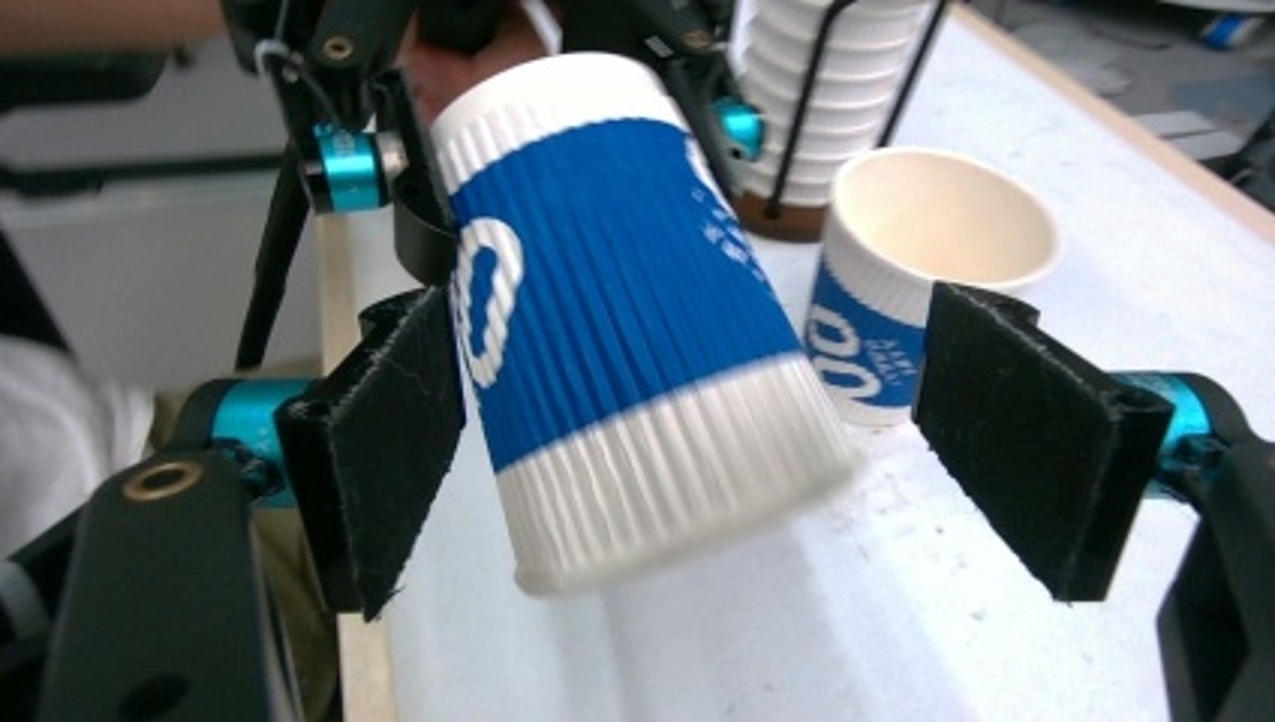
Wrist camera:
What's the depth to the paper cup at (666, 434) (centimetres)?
Roughly 10.4 cm.
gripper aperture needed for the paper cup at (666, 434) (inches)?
That'd be about 2.2 in.
